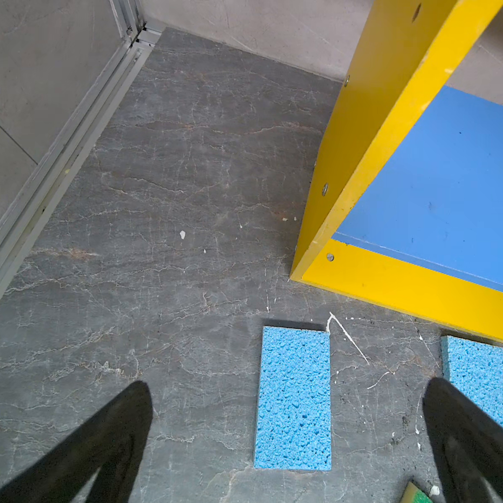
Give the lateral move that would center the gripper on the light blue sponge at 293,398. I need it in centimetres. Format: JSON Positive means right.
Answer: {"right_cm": 0.7}
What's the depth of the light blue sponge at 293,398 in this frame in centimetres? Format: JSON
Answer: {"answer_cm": 29.1}
